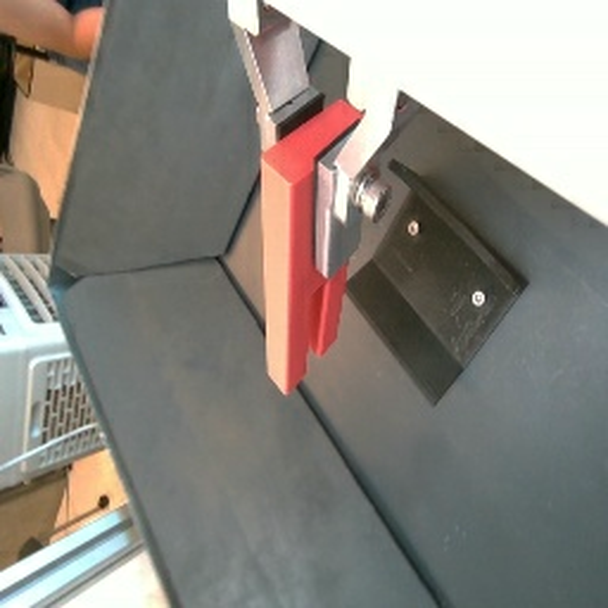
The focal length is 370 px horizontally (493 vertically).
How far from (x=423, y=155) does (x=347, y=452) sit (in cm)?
25.0

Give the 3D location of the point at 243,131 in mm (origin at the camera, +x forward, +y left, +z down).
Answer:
(445, 64, -155)

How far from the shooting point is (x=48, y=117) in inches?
99.52

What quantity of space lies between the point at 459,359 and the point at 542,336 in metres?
0.067

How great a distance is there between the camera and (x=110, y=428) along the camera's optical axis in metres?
0.441

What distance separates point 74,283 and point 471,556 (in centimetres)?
55.2

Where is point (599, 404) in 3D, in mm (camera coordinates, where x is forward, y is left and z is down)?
(285, -235, 59)

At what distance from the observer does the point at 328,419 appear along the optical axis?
0.431m

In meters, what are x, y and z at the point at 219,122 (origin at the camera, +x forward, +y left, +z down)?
(0.440, 0.092, -0.162)

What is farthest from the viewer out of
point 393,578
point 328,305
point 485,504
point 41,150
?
point 41,150

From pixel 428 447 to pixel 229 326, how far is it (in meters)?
0.260

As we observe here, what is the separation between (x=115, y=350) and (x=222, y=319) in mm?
140

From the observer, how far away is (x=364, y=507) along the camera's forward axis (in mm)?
391

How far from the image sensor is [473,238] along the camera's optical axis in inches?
11.02

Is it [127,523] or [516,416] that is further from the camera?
[127,523]

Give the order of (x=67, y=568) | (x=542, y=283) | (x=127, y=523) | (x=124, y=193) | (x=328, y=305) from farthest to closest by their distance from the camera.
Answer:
(x=124, y=193) > (x=127, y=523) > (x=67, y=568) > (x=542, y=283) > (x=328, y=305)

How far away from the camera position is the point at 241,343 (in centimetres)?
47.0

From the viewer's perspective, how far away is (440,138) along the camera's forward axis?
0.343 meters

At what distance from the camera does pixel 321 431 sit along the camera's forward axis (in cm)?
42.3

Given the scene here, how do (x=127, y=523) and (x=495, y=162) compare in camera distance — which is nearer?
(x=495, y=162)

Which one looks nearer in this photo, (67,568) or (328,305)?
(328,305)

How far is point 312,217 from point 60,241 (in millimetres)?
502

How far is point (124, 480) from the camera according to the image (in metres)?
0.421
